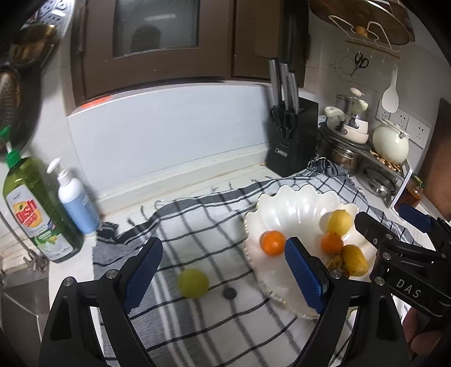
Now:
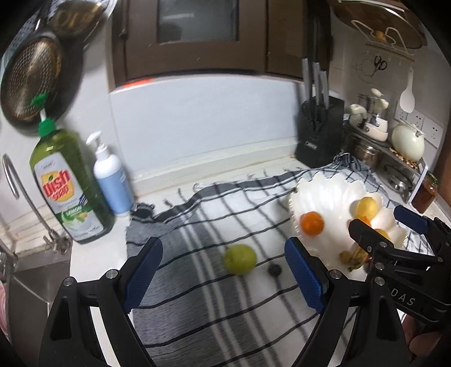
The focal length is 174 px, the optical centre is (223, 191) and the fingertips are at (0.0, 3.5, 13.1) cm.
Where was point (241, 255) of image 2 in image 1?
[192, 280]
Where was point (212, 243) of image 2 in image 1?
[169, 264]
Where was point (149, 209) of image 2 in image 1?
[112, 229]
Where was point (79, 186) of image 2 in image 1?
[45, 213]
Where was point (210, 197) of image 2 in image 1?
[170, 215]
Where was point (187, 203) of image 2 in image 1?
[147, 223]
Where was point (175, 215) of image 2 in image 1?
[135, 235]
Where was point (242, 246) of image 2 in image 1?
[193, 270]
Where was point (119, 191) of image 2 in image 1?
[84, 213]
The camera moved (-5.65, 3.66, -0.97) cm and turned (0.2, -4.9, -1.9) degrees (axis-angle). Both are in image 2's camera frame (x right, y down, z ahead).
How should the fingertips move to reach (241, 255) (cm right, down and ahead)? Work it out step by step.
In image 1: (192, 280)
Lens distortion: too large to triangulate
Estimated depth ≈ 23.0 cm
Right of the camera ≈ 2.5 cm
Down from the camera ≈ 8.8 cm
From the fingertips = (right, down, depth) - fingertips = (2.5, 8.8, 23.0) - (0.0, 3.5, 13.1) = (2.5, 5.3, 9.9) cm
Between the fingers? no
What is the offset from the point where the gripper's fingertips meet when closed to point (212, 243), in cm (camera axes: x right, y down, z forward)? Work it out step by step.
In image 1: (169, 264)
Lens distortion: too large to triangulate
Estimated depth ≈ 29.3 cm
Right of the camera ≈ -1.9 cm
Down from the camera ≈ 9.0 cm
From the fingertips = (right, down, depth) - fingertips = (-1.9, 9.0, 29.3) - (0.0, 3.5, 13.1) = (-1.9, 5.5, 16.2) cm
Between the fingers? no
